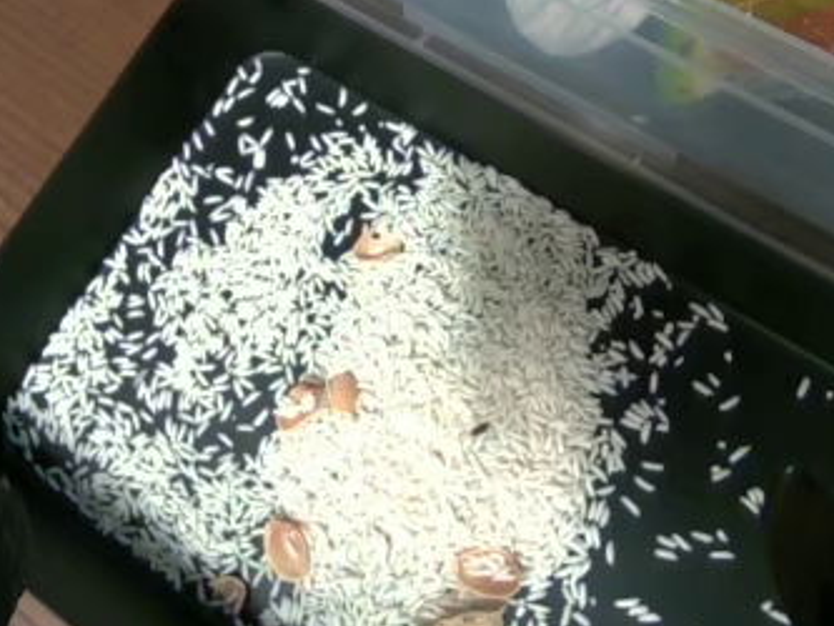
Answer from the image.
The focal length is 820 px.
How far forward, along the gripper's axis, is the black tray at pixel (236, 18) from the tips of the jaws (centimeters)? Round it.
20
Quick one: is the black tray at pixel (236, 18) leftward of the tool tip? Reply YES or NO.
YES
